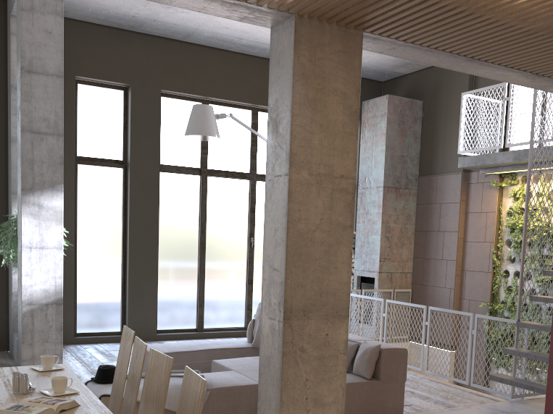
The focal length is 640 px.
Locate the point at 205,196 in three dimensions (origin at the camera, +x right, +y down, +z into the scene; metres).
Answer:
(-1.27, -0.17, 11.63)

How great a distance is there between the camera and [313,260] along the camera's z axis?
167 inches

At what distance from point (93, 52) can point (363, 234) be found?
221 inches

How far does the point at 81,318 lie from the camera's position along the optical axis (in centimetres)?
1060

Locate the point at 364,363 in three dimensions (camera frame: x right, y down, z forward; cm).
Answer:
(89, 156, 621)

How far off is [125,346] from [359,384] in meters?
2.62

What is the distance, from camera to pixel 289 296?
4.15 meters

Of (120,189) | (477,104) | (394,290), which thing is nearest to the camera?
(477,104)

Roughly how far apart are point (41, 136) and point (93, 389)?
156 inches

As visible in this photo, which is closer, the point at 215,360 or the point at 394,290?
the point at 215,360

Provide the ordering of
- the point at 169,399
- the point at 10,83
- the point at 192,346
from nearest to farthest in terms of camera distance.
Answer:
the point at 169,399
the point at 192,346
the point at 10,83

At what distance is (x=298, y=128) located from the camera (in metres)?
4.21

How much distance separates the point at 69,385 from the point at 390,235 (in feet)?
28.5

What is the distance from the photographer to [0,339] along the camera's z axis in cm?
954

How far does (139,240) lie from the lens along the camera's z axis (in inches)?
429

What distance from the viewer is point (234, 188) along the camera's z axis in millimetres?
11971

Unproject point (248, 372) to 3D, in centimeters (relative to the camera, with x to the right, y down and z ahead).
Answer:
(-30, 172, 649)

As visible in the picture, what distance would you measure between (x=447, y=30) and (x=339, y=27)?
709mm

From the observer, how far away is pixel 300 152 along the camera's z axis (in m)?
4.21

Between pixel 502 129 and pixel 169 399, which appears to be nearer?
pixel 169 399

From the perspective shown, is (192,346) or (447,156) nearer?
(192,346)

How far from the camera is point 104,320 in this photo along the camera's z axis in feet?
35.3

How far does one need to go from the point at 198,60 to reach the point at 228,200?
8.01 feet
